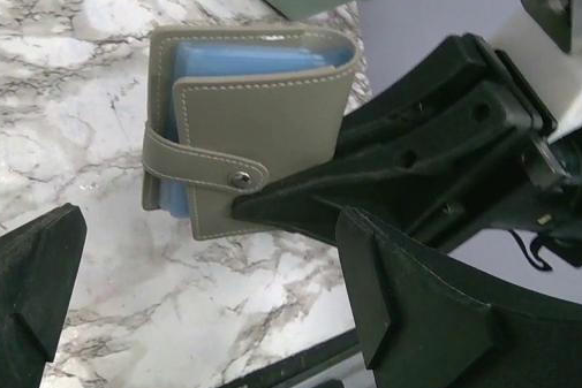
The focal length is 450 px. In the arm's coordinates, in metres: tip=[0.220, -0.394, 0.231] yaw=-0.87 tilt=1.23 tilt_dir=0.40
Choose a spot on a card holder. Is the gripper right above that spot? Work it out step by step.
Card holder: pixel (250, 130)
Spot straight below the gripper: (15, 248)
Error right in the picture ≈ 0.025 m
Error up in the picture ≈ 0.038 m
Picture right, in the arm's axes = (cos(yaw), sin(yaw)) = (cos(-0.87), sin(-0.87)) = (0.645, -0.764)
Picture up, in the arm's axes = (-sin(yaw), cos(yaw)) = (0.764, 0.645)
Move = error right · picture right + error up · picture up = 0.025 · (0.645, -0.764) + 0.038 · (0.764, 0.645) = (0.045, 0.005) m
New position = tip + move = (0.220, -0.394) + (0.045, 0.005) = (0.265, -0.389) m
Distance to move = √(0.045² + 0.005²) = 0.045 m
Lined up (within 0.02 m)? 0.045 ≥ 0.02, so no
